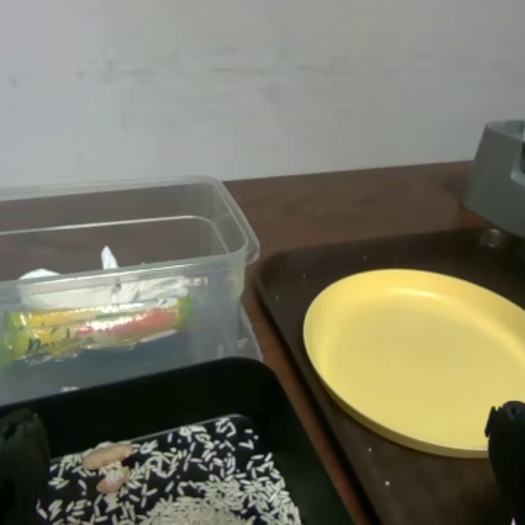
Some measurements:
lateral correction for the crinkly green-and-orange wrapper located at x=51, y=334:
left
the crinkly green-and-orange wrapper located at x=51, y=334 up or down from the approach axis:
down
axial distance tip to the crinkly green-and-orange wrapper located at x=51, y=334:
0.144 m
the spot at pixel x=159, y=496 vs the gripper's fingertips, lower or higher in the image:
lower
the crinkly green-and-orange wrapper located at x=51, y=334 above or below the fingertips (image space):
above
